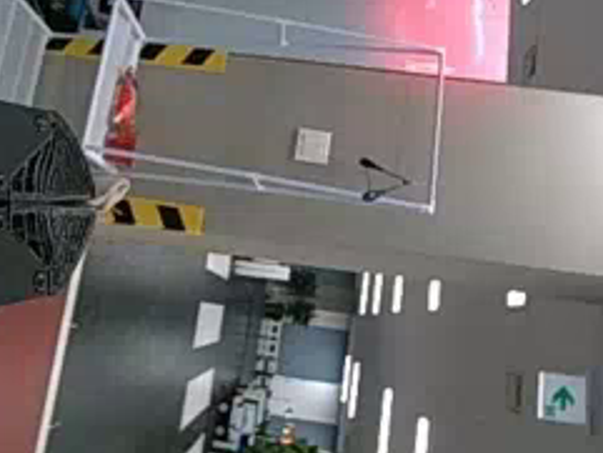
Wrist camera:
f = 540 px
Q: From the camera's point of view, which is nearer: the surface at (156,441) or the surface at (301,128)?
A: surface at (301,128)
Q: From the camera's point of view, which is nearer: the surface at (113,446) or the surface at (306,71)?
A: surface at (306,71)
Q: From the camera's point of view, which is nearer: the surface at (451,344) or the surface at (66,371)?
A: surface at (66,371)
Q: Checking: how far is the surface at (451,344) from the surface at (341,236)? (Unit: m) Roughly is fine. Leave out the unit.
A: 3.9
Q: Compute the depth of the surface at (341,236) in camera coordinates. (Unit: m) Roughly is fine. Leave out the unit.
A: 1.9
